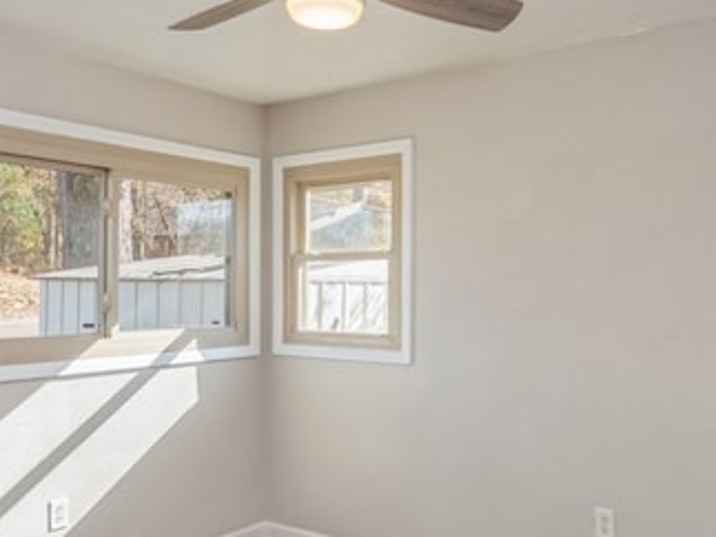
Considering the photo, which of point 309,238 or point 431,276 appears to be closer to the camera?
point 431,276

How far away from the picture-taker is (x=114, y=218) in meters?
3.68

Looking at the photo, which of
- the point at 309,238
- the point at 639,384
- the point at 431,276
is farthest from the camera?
the point at 309,238

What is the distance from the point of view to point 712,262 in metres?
2.83

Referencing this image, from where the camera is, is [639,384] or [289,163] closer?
[639,384]

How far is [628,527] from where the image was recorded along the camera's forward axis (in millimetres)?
3019

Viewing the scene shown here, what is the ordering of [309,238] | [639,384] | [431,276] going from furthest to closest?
[309,238]
[431,276]
[639,384]

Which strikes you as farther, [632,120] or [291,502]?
[291,502]

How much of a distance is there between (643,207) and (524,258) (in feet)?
1.92

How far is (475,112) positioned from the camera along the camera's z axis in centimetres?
355

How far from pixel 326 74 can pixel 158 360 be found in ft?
5.49

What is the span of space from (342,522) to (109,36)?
266 cm

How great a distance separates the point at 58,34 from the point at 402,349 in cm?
210

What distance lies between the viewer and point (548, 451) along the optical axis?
326cm

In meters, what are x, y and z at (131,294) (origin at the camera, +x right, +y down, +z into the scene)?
(-1.12, 0.13, 3.77)

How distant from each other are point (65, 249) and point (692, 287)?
2.77 m

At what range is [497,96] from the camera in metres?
3.48

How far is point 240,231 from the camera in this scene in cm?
432

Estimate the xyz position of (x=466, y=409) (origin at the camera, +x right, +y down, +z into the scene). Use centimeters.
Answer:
(53, 68, 354)

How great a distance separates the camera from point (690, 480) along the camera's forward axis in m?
2.86

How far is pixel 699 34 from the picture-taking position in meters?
2.90

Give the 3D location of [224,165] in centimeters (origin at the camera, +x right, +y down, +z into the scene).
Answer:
(-73, -57, 420)

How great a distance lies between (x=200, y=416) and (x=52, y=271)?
110 cm
